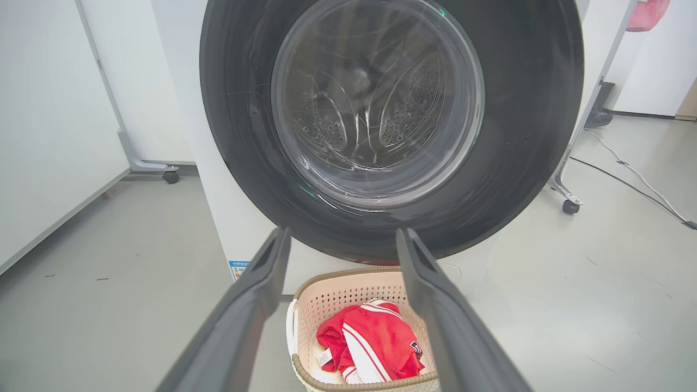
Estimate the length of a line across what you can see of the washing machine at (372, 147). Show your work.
Real size ≈ 52.8 cm
Endpoints: (191, 147), (565, 147)
Apparent size = 565 - 191 = 374 px
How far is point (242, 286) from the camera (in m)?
0.076
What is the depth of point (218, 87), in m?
0.358
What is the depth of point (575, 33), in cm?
24.0
